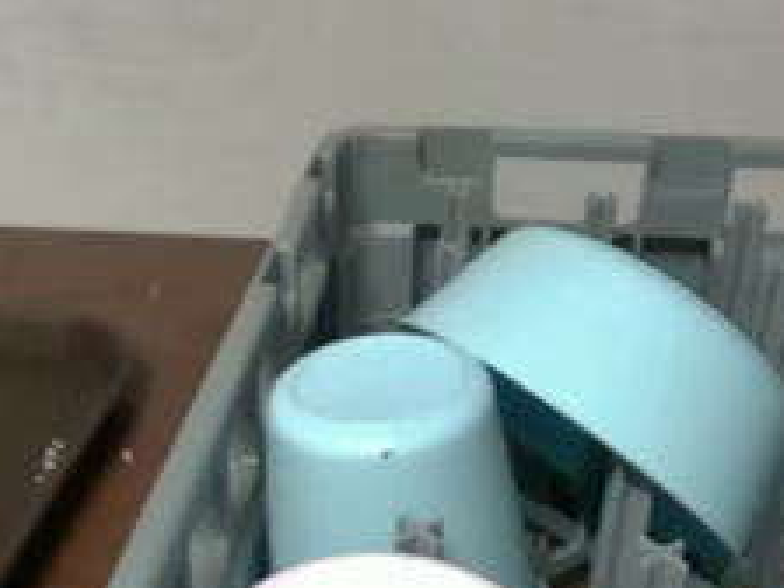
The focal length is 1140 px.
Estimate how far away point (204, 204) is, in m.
0.624
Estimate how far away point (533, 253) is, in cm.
31.7
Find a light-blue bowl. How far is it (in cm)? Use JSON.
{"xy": [593, 330], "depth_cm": 29.1}
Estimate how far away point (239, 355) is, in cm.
31.0
